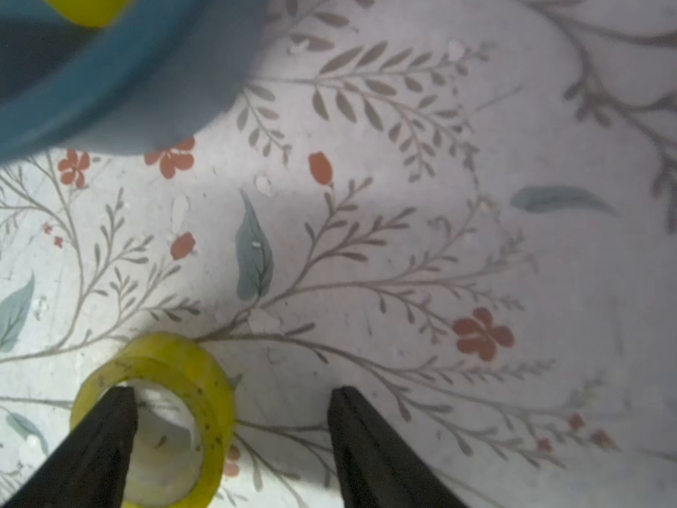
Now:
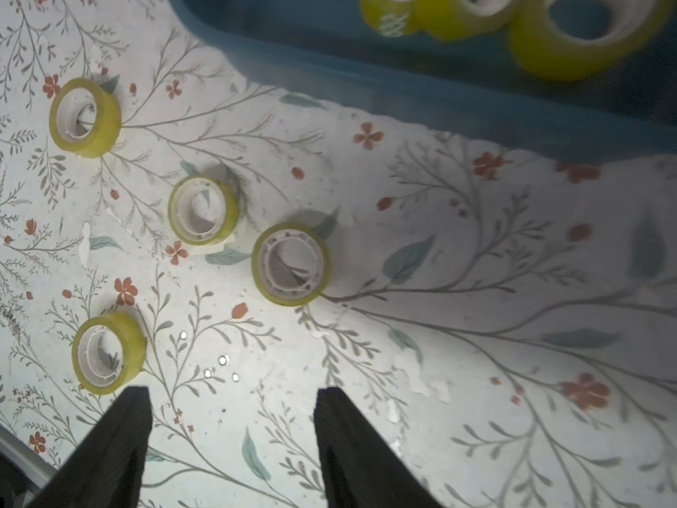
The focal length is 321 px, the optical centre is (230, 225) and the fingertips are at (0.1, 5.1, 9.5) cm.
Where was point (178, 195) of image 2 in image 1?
out of view
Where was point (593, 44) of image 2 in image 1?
out of view
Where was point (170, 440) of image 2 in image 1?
out of view
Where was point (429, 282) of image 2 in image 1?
[38, 342]
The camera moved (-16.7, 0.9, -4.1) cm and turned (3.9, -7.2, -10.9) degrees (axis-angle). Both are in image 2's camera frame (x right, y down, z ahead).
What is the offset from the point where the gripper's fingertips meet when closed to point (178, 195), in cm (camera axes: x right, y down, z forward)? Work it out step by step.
Same point in image 1: out of view, so can't triangulate
Depth ~ 19.7 cm
Right of the camera = (x - centre x) * depth / focal length = (178 - 230) * 19.7 / 321 = -3.2 cm
Down from the camera = (y - centre y) * depth / focal length = (195 - 225) * 19.7 / 321 = -1.8 cm
Offset = (right, down, depth) - fingertips = (-3.2, -1.8, 19.7) - (0.1, 5.1, 9.5) = (-3.3, -6.9, 10.2) cm
Between the fingers? no
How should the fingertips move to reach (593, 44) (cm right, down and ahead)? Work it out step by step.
Same point in image 1: out of view, so can't triangulate
Depth ~ 13.5 cm
Right of the camera ~ 15.4 cm
Down from the camera ~ -7.1 cm
Offset = (right, down, depth) - fingertips = (15.4, -7.1, 13.5) - (0.1, 5.1, 9.5) = (15.3, -12.2, 4.0) cm
Between the fingers? no
